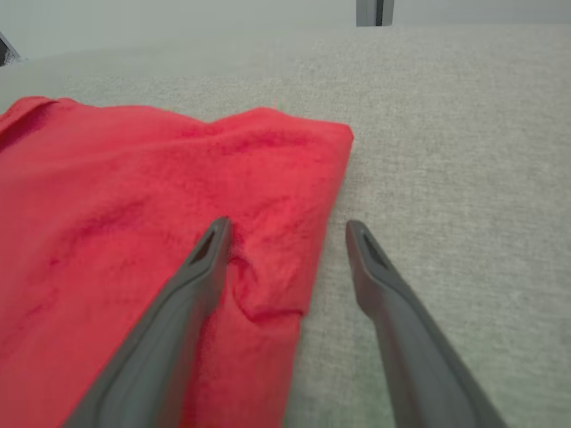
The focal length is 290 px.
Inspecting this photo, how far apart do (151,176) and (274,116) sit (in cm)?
5.7

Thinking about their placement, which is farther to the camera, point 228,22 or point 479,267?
point 228,22

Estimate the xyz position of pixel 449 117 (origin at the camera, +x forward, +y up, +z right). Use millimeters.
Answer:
(157, 53, 91)

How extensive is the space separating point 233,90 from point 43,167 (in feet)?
0.432

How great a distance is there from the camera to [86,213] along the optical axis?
0.359 ft

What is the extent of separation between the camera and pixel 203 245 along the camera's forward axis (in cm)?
9.1

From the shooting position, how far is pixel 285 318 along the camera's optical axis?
0.094m

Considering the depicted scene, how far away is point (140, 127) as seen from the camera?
0.450 ft

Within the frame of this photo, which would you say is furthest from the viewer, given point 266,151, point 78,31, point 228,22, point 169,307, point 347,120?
point 78,31

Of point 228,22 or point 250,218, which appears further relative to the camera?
point 228,22

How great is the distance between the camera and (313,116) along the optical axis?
17.6 cm

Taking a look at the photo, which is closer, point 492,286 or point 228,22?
point 492,286

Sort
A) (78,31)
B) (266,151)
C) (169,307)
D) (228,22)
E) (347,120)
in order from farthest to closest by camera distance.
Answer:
(78,31) > (228,22) > (347,120) > (266,151) > (169,307)

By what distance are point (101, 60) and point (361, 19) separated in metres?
0.432

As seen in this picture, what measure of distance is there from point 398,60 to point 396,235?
6.03 inches

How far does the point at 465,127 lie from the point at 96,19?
2.807 feet

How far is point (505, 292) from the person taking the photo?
0.100m

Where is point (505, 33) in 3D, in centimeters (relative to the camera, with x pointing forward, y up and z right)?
(22.0, 14.5, 17.6)

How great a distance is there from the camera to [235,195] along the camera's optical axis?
111 millimetres

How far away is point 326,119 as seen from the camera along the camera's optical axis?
0.172 meters

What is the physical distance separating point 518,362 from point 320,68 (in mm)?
209

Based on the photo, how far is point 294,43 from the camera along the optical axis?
0.863 ft

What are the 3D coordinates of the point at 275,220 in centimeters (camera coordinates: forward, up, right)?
(10.4, -0.2, -0.4)
